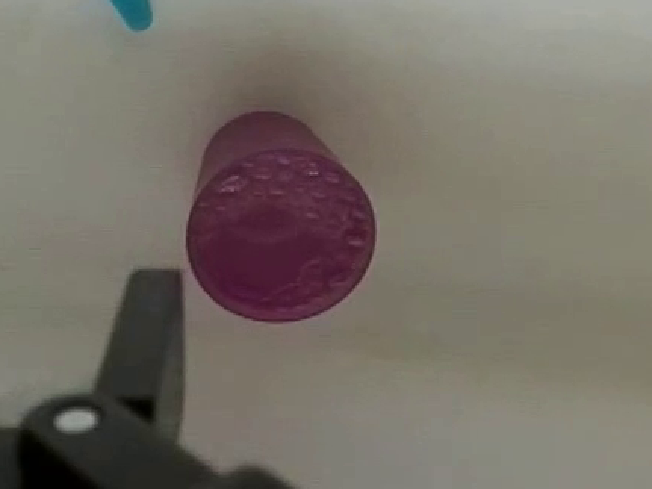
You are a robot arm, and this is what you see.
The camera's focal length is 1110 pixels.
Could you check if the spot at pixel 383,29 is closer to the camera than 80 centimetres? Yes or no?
Yes.

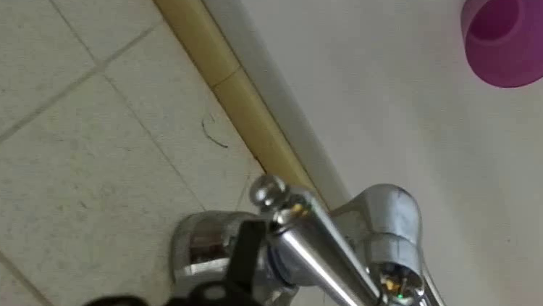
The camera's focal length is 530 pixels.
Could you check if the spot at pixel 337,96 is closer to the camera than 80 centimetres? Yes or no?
Yes.

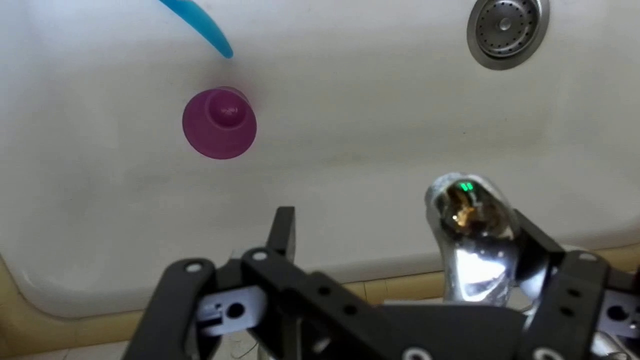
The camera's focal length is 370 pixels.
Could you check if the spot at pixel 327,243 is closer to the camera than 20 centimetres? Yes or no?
No.

